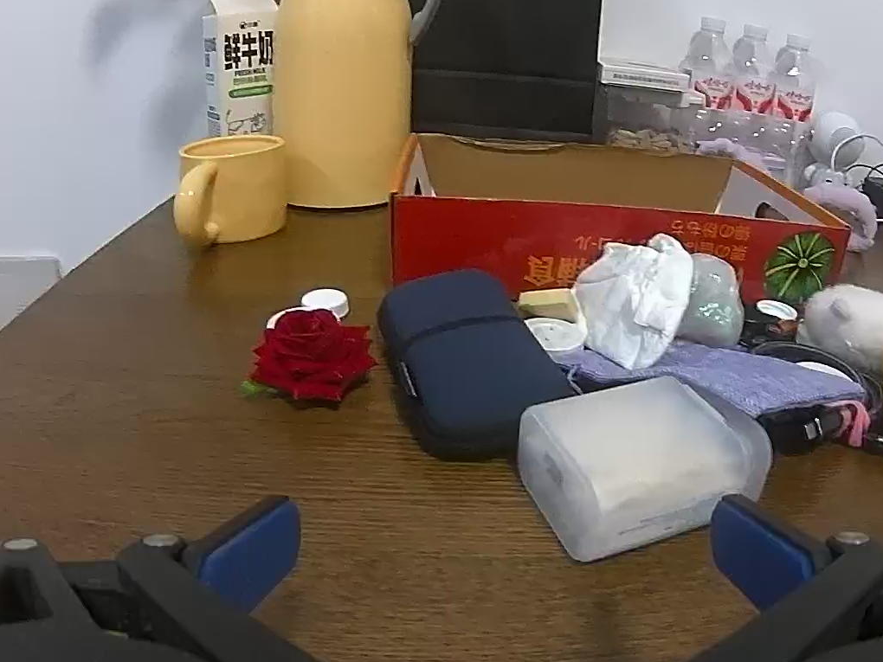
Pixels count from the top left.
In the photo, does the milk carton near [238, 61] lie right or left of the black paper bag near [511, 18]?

Left

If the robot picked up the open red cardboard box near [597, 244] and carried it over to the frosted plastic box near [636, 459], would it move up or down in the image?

Down

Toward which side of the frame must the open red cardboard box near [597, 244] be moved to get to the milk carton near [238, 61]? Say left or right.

Left

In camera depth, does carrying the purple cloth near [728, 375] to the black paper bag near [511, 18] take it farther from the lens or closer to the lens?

Farther

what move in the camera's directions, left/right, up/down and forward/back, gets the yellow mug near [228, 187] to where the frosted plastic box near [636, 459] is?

Right: 27.0 centimetres, then down: 16.6 centimetres, then back: 25.1 centimetres

